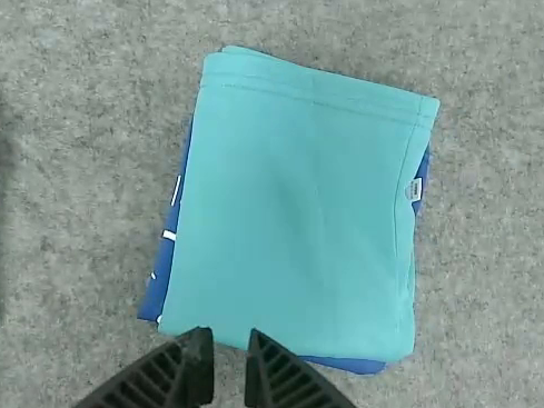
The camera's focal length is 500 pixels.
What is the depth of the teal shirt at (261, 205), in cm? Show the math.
Physical size ≈ 14.4 cm
Endpoints: (175, 183), (414, 246)
Size in pixels = √((414 - 175)² + (246 - 183)²) = 247 px
Depth = focal length · physical size / size in pixels = 500 · 14.4 / 247 = 29.1 cm
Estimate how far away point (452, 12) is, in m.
0.373
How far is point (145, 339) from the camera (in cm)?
30.4
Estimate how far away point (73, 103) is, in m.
0.305
